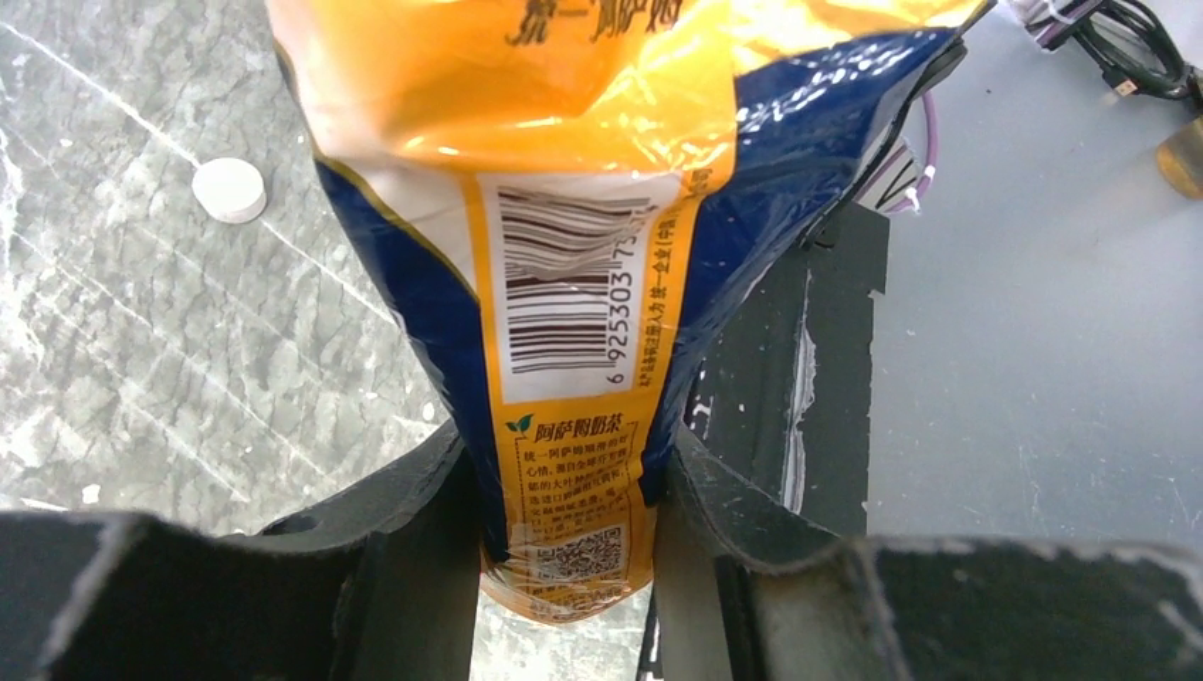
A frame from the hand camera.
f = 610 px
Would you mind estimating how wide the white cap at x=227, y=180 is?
It measures about 3.1 cm.
